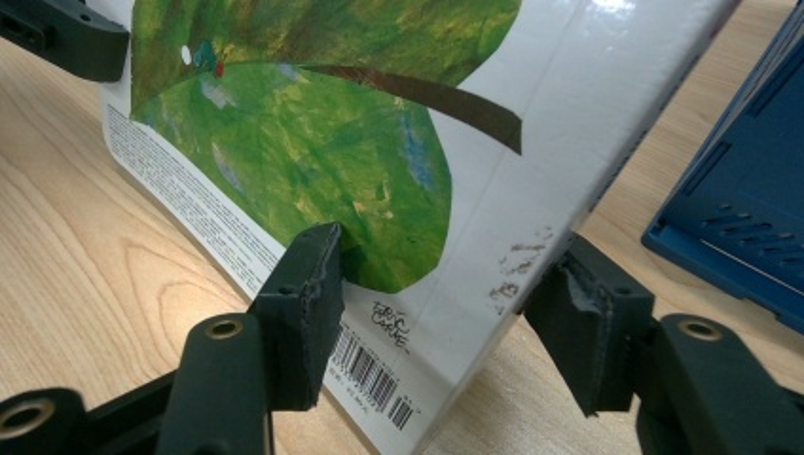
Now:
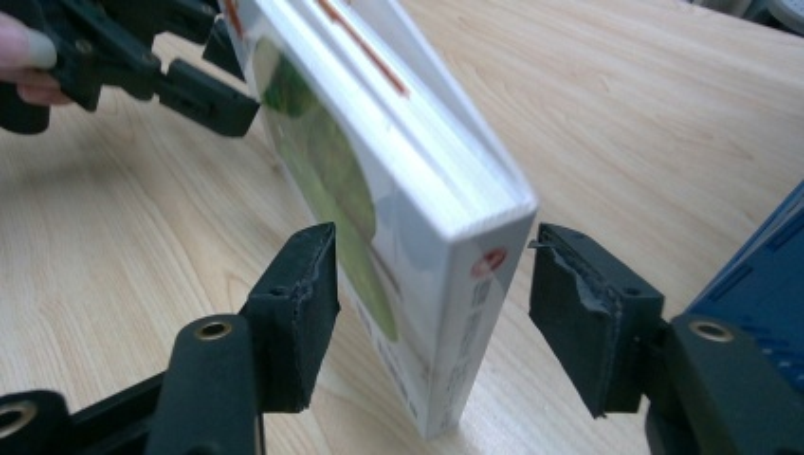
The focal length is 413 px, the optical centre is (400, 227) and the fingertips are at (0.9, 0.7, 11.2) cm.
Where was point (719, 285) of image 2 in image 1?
[693, 174]
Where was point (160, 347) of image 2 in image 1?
[36, 341]
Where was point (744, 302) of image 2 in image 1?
[721, 187]
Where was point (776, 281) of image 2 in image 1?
[758, 153]
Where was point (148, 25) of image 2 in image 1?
out of view
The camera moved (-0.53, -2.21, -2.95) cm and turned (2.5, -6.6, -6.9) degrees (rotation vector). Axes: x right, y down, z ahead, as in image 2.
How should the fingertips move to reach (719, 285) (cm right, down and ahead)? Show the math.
Same point in image 1: (693, 174)
Lens distortion: small
Corrected for the turn = (693, 174) rotated by (-2.5, 6.6, 6.9) degrees = (774, 230)
Shift in x = 774 - 719 = 55 px
Pixels from centre = 774 - 400 = 374 px
Depth = (focal length * move right - pixels from centre * move ahead) / shift = (413 * (-0.53) - 374 * (-2.95)) / 55 = (-218.89 - (-1103.3)) / 55 = 884.41 / 55 = 16.1 cm
Right of the camera ≈ 12.6 cm
Down from the camera ≈ 2.3 cm
Offset = (right, down, depth) - fingertips = (12.6, 2.3, 16.1) - (0.9, 0.7, 11.2) = (11.7, 1.6, 4.9) cm
If I closed now, would that point be between the fingertips? no
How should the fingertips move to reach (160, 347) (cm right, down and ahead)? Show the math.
Same point in image 1: (36, 341)
Lens distortion: small
Corrected for the turn = (36, 341) rotated by (-2.5, 6.6, 6.9) degrees = (99, 311)
Shift in x = 99 - 160 = -61 px
Pixels from centre = 99 - 400 = -301 px
Depth = (focal length * move right - pixels from centre * move ahead) / shift = (413 * (-0.53) - (-301) * (-2.95)) / (-61) = (-218.89 - 887.95) / (-61) = -1106.84 / (-61) = 18.1 cm
Right of the camera ≈ -10.6 cm
Down from the camera ≈ 5.4 cm
Offset = (right, down, depth) - fingertips = (-10.6, 5.4, 18.1) - (0.9, 0.7, 11.2) = (-11.5, 4.7, 6.9) cm
If I closed now, would that point be between the fingertips? no
